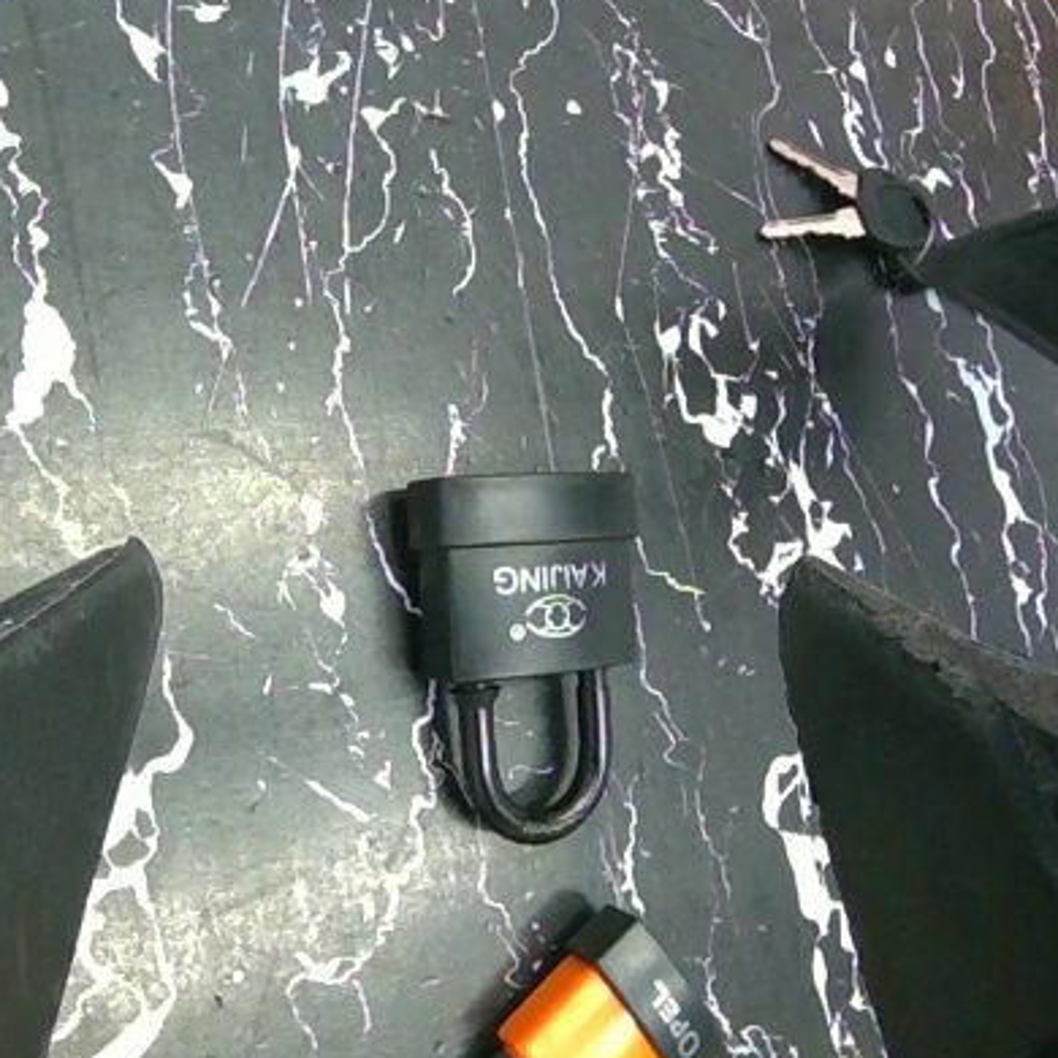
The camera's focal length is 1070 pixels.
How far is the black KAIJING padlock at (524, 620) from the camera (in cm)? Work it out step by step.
Real size ≈ 8.7 cm
Edge pixels: (520, 475), (531, 841)
Size in the image = √((531 - 520)² + (841 - 475)²) = 366 px
Depth = focal length · real size / size in the image = 1070 · 8.7 / 366 = 25.4 cm
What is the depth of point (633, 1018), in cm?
24.4
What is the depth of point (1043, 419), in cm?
40.0
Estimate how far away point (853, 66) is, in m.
0.380
